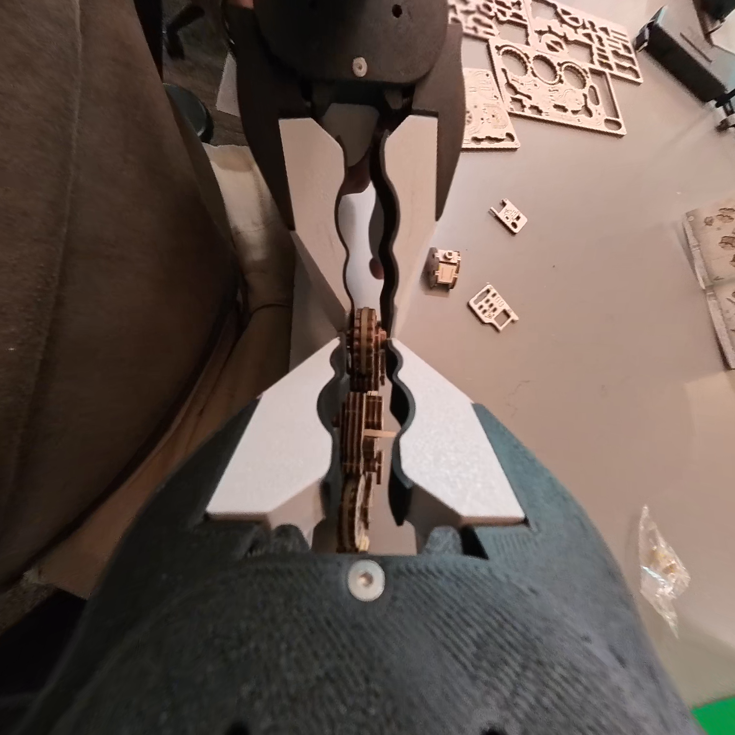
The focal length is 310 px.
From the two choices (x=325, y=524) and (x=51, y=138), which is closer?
(x=51, y=138)

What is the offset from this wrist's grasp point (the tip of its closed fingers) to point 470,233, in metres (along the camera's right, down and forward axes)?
(0.088, -0.099, 0.109)

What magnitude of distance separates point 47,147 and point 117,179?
0.130ft

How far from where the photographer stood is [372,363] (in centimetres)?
14.9

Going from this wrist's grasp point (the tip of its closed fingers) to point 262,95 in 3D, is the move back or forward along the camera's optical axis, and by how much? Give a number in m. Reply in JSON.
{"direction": "back", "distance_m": 0.035}

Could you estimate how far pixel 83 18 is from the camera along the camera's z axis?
136 millimetres

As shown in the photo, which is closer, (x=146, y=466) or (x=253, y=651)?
(x=253, y=651)

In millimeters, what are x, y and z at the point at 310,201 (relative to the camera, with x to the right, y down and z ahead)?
(-25, -72, 134)

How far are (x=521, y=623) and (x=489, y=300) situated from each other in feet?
0.771

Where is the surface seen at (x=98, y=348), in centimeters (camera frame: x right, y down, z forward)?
(-12.0, -0.9, 13.8)

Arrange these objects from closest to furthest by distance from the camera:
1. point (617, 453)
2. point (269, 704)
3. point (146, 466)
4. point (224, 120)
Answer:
point (269, 704), point (146, 466), point (617, 453), point (224, 120)

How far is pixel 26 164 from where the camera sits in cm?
10.0

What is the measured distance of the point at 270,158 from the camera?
0.410ft

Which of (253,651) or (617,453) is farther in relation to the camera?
(617,453)

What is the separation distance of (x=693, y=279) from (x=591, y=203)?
14.3 centimetres

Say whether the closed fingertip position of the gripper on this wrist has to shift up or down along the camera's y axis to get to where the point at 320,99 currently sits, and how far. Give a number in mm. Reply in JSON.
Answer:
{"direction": "up", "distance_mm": 92}

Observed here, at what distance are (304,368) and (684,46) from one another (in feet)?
2.148

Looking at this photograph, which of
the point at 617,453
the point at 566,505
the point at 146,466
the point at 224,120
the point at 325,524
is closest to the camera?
the point at 566,505

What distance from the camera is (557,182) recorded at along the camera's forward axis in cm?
30.6

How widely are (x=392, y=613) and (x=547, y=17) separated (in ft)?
1.922

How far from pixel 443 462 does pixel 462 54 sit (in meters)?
0.415

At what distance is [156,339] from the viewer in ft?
0.539

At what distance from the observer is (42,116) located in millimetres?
105

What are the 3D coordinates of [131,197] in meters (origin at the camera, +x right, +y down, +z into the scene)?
(-0.114, -0.082, 0.150)

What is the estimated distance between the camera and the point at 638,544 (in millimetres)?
238

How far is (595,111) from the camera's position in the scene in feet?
1.127

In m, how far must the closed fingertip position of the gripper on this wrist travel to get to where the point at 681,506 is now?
0.312
